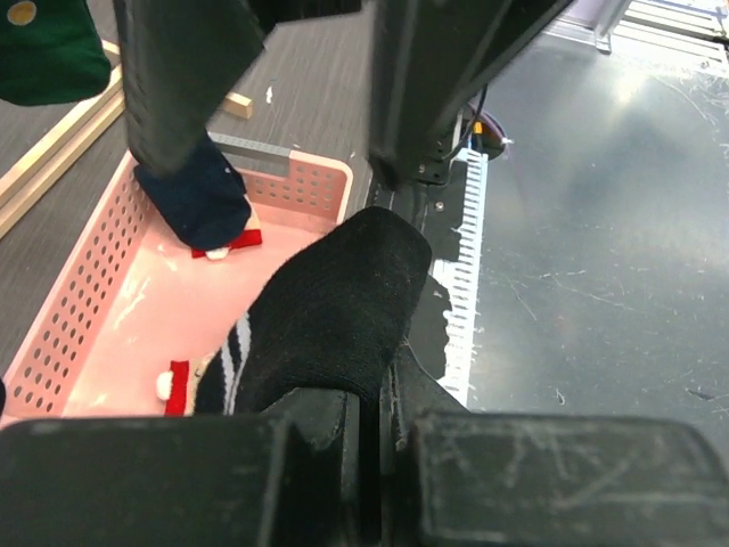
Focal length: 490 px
The depth of point (607,286) is 54.8 centimetres.
The distance between the camera and point (469,308) comes out to 51.4 centimetres.
Point (327,193) appears at a camera distance of 50.8 centimetres.
The depth of point (309,215) is 54.0 centimetres.
Point (467,46) lies at roughly 10.7 centimetres from the camera.
